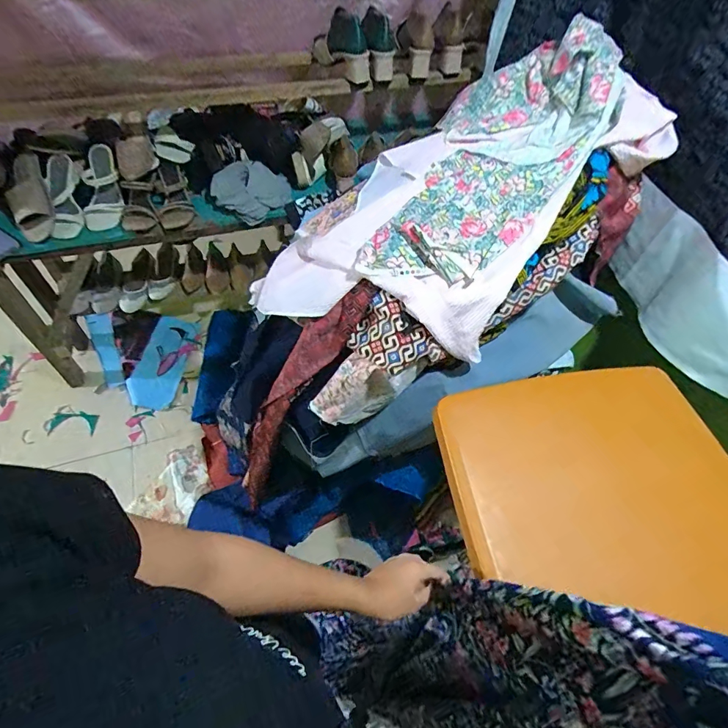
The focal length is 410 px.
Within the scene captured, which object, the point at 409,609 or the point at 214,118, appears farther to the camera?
the point at 214,118

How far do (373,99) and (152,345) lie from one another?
3.998 feet

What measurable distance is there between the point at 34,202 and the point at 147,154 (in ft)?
0.994

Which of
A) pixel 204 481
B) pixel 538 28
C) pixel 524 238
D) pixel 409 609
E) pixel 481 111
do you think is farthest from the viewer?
pixel 204 481

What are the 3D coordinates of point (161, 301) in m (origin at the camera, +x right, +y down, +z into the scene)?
(-0.742, -0.227, 1.513)

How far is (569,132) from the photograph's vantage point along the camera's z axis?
0.741m

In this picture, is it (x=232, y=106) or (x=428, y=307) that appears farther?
(x=232, y=106)

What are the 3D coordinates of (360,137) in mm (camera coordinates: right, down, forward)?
(-12, -843, 1540)

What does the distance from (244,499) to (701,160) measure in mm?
1420

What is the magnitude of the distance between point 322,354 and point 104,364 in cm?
119.3

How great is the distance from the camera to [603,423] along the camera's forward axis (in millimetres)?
732

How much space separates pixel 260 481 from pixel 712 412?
44.57 inches

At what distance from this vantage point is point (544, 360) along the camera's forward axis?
3.140ft

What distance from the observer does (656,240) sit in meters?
0.972

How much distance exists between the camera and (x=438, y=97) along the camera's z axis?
1.462 meters

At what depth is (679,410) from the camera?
709 mm

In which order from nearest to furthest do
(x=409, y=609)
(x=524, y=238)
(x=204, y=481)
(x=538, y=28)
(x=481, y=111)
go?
(x=409, y=609), (x=524, y=238), (x=481, y=111), (x=538, y=28), (x=204, y=481)

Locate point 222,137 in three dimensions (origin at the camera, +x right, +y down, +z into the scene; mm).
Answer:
(-421, -674, 1232)

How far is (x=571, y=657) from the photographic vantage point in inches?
12.78

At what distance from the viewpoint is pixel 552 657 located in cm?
34.1

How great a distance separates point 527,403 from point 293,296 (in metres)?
0.477

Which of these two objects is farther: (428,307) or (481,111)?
(481,111)

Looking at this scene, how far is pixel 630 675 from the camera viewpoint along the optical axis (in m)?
0.273
